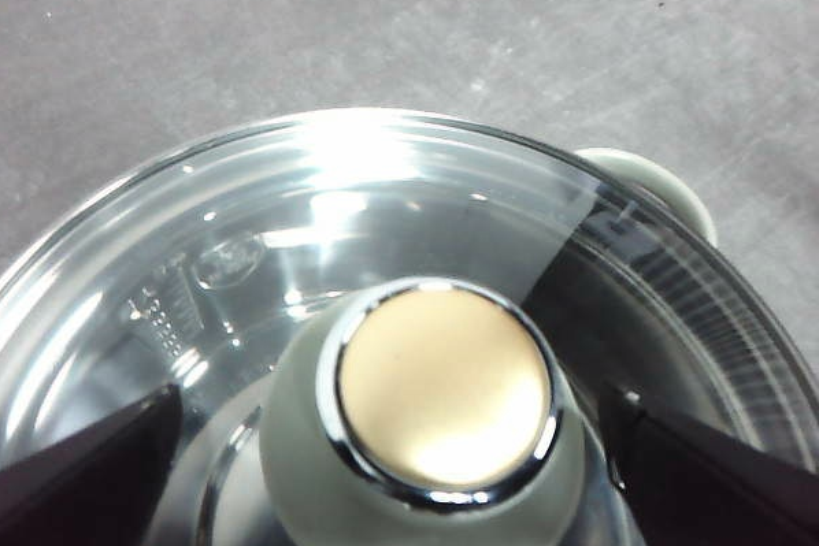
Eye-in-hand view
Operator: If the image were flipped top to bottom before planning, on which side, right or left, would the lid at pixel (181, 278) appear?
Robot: Left
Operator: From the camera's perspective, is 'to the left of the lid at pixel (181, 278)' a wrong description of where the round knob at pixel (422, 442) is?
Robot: Yes
